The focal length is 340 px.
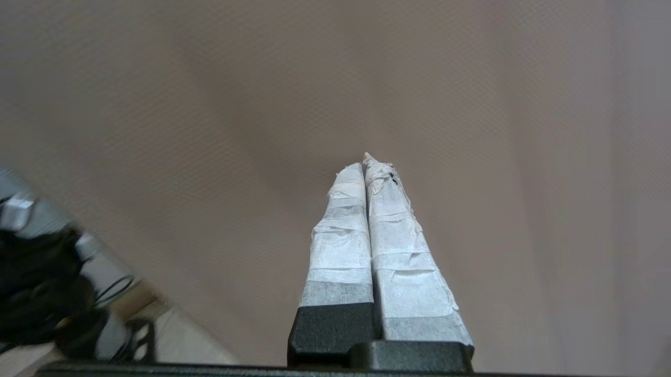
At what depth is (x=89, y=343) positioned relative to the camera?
476mm

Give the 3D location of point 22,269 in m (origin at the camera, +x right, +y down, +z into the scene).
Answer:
(-0.382, 0.096, 0.409)

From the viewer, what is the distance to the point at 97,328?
0.49 meters

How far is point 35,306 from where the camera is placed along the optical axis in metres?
0.43

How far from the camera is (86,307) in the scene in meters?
0.47

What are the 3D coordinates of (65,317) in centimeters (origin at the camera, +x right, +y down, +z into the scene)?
(-36.9, 17.2, 45.8)

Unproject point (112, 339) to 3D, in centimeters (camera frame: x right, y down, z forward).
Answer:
(-33.6, 22.2, 50.5)

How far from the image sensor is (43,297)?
1.419ft

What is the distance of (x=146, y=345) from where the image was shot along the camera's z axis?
545mm

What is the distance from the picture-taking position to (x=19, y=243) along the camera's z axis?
1.350ft

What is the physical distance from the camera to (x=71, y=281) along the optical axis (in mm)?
446

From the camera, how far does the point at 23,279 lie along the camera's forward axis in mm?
416
